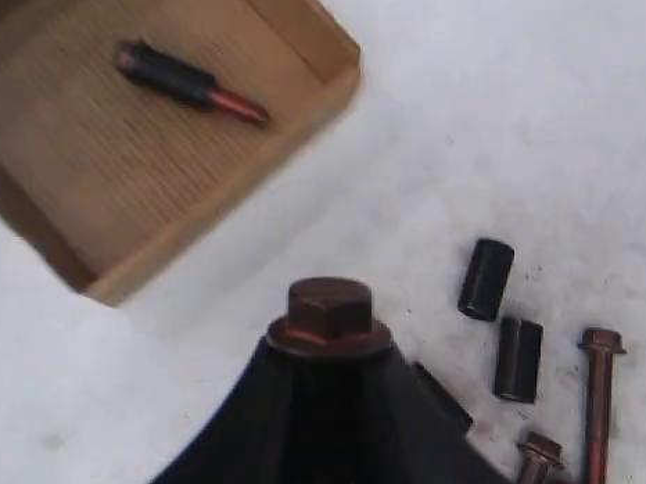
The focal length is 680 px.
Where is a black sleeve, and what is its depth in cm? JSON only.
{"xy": [485, 279], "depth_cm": 30.2}
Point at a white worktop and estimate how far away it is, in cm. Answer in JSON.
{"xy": [588, 53], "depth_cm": 35.1}
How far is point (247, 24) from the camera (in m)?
0.347
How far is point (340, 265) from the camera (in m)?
0.317
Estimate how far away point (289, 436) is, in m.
0.090
